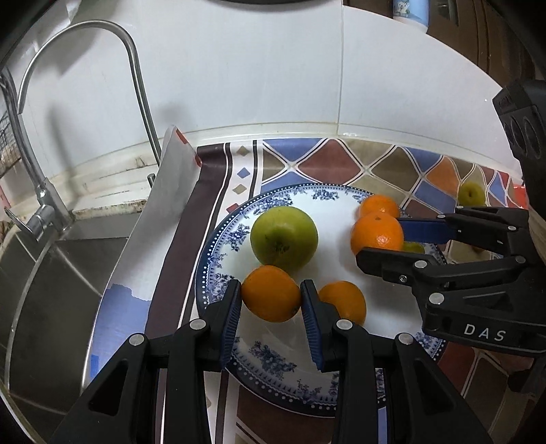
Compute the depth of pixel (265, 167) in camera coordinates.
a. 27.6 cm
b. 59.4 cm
a
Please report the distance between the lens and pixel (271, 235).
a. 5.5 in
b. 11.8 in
a
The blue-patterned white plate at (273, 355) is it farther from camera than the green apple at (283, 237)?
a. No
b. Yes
a
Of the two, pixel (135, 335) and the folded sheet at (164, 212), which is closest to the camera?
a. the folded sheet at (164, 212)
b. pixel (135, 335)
b
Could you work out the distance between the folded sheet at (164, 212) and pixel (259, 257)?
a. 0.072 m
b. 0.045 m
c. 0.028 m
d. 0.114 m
d
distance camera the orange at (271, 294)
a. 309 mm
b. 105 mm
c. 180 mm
b
